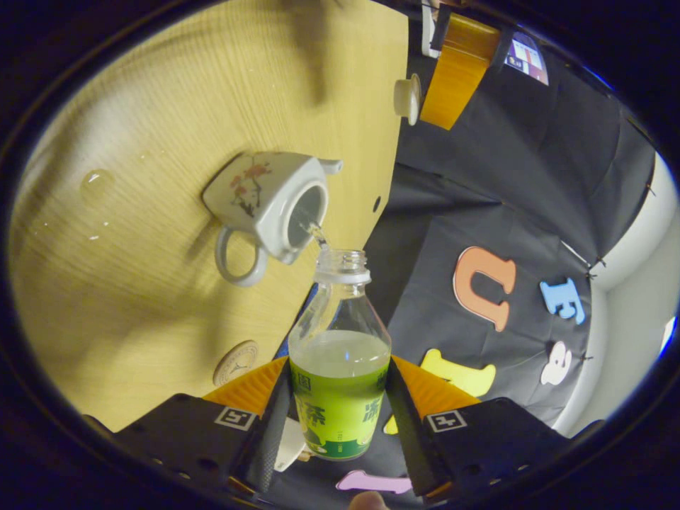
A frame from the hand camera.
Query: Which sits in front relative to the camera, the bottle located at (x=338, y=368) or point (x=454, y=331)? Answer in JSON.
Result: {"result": "bottle located at (x=338, y=368)"}
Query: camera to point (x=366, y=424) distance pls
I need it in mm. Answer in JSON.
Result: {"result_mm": 109}
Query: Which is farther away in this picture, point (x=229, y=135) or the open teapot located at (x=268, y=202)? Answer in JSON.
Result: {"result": "point (x=229, y=135)"}
